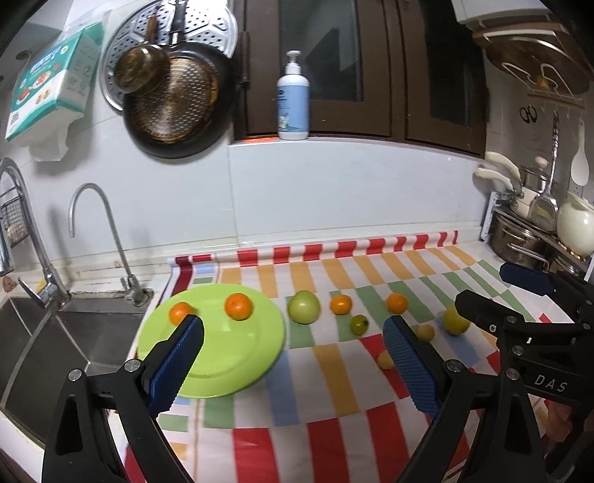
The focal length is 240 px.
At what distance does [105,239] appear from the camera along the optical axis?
0.415 meters

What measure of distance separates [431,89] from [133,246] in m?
0.839

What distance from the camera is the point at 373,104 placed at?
46.1 cm

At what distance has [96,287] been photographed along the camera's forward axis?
0.403 meters

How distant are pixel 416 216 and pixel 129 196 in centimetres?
66.2

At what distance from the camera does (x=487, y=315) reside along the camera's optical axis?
0.097 m

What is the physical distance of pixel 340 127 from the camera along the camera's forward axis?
477 mm

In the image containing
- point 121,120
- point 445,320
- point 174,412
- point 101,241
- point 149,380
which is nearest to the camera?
point 149,380

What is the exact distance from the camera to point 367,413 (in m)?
0.200

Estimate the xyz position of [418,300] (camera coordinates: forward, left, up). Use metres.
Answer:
(0.372, -0.220, -0.104)

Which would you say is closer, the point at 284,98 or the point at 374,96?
the point at 284,98

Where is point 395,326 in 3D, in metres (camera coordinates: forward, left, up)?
(0.096, -0.045, -0.038)

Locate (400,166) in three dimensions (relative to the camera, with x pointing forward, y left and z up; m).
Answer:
(0.466, -0.229, 0.169)

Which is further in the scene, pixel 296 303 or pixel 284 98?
pixel 284 98

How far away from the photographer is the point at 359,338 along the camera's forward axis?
1.005 ft

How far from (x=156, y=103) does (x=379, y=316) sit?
512 mm

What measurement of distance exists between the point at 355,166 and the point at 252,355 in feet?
1.287

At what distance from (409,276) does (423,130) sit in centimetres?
37.8

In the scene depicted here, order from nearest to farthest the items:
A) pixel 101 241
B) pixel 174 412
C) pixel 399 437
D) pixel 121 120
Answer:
pixel 399 437
pixel 174 412
pixel 121 120
pixel 101 241

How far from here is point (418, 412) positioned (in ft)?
0.623

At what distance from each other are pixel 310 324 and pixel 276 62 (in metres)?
0.508

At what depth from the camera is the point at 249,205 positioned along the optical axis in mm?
453

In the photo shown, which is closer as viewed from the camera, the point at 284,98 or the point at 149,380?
the point at 149,380
